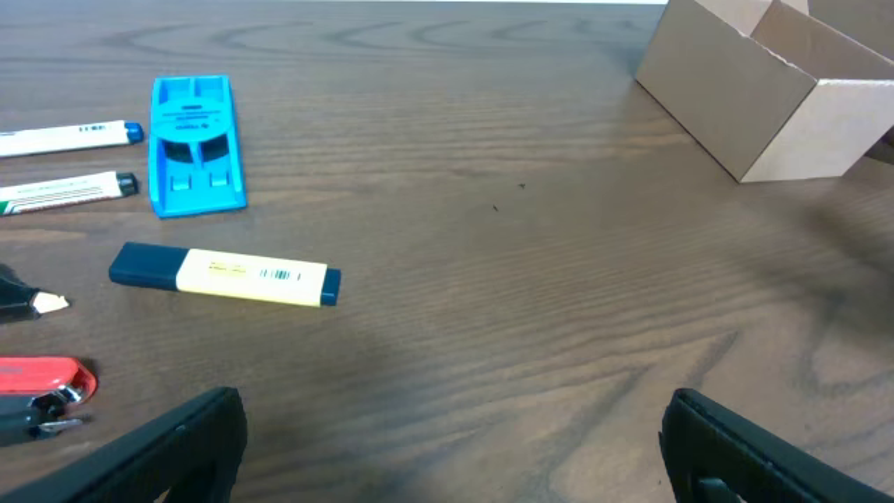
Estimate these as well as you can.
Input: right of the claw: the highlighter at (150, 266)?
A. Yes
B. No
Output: B. No
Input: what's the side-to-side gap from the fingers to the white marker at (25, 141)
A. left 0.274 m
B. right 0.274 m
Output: A. left 0.274 m
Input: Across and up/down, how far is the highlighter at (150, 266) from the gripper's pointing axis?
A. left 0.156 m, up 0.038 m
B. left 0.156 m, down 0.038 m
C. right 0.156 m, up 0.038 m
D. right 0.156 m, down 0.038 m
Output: B. left 0.156 m, down 0.038 m
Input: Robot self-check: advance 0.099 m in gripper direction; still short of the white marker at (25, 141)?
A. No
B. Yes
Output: B. Yes
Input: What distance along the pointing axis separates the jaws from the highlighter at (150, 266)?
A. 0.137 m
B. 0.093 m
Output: A. 0.137 m
